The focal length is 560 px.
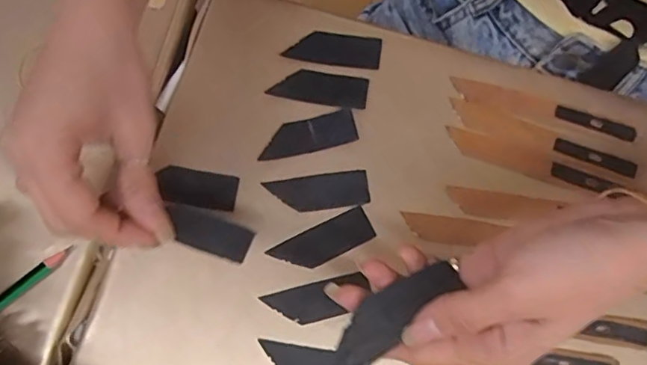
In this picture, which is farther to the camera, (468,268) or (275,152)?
(275,152)

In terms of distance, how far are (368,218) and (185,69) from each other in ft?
0.519

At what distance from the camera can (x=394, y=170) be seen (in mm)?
357

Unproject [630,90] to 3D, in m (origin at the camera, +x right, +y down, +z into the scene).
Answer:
(0.226, -0.067, 0.410)

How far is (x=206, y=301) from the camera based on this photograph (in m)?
0.336

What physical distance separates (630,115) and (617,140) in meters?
0.022

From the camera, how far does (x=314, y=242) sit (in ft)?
1.136

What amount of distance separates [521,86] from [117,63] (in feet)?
0.836

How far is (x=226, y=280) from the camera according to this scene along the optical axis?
13.36 inches

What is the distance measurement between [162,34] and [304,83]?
100mm

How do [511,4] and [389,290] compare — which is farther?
[511,4]

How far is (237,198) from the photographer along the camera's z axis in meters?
0.349

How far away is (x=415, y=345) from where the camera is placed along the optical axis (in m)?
0.267

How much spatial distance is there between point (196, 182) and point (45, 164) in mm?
111

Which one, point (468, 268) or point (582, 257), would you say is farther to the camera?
point (468, 268)

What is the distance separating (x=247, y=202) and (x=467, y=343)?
160 mm

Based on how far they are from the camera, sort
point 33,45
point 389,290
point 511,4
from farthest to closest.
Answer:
point 511,4 > point 33,45 > point 389,290

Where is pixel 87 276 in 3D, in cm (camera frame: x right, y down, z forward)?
(-14.5, 5.7, 34.0)

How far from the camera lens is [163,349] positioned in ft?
1.075

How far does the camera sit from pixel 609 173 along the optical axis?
35.5cm

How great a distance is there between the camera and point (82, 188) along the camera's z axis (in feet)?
0.854

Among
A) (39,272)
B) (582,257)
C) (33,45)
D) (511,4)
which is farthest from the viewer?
(511,4)

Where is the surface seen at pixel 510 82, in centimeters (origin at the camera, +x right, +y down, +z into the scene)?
(12.6, -6.7, 37.3)
